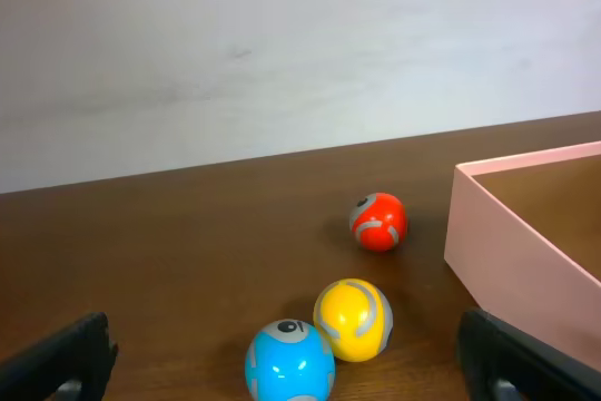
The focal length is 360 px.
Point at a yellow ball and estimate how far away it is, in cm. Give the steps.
Position in the image: (352, 307)
Edges: (331, 284), (378, 353)
Size in pixels = sqrt((378 - 331)**2 + (353 - 284)**2) = 83 px
Actual size ~ 5.7 cm
Distance from the camera = focal length * actual size / size in pixels = 360 * 5.7 / 83 = 24.7 cm
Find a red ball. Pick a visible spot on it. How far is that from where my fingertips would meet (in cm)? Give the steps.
Where the fingertips would meet: at (285, 329), depth ~ 9.5 cm
Red ball: at (377, 221), depth ~ 34.9 cm
Ahead = object depth - fingertip depth = 34.9 - 9.5 = 25.4 cm
Right of the fingertips ~ 8.6 cm
Down from the fingertips ~ -1.5 cm
Distance = sqrt(ahead**2 + right**2 + down**2) = sqrt(25.4**2 + 8.6**2 + (-1.5)**2) = 26.9 cm
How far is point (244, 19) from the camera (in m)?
0.524
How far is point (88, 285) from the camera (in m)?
0.392
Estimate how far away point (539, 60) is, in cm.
56.8
